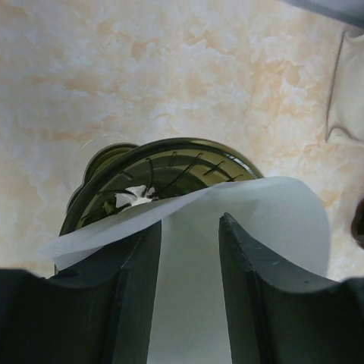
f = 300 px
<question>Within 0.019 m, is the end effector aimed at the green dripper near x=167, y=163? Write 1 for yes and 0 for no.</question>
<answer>0</answer>
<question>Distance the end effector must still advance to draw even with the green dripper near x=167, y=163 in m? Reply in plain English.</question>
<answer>0.006 m more.</answer>
